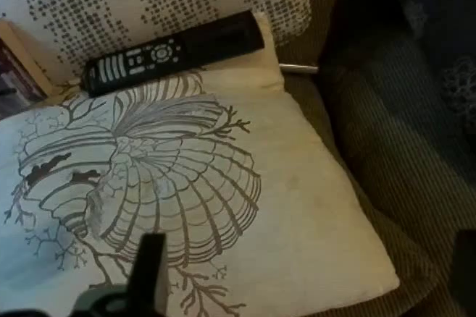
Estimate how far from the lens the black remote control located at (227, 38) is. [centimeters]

66.1

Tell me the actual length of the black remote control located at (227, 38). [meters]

0.238

